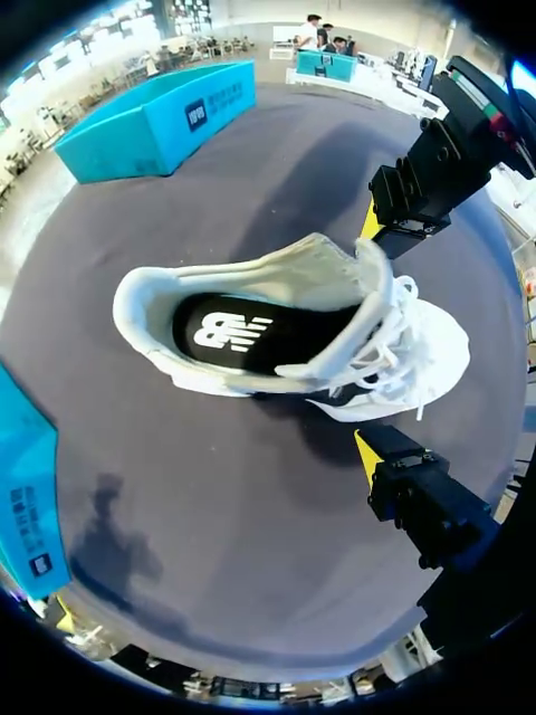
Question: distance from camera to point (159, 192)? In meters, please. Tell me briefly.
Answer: About 0.270 m.

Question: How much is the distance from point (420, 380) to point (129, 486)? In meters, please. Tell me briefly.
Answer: Approximately 0.300 m.

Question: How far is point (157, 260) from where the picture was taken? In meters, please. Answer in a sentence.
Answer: That's 0.241 m.

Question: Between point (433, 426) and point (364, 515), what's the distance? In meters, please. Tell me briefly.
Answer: 0.118 m or so.

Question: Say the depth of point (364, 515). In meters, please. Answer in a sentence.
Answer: It's about 0.178 m away.

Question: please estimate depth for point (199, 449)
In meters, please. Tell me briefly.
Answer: 0.195 m or so.

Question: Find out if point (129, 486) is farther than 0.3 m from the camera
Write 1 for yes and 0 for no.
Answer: 0

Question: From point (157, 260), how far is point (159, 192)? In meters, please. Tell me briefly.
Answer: Just about 0.136 m.

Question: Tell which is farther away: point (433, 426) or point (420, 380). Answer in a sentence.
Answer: Point (433, 426) lies farther out.

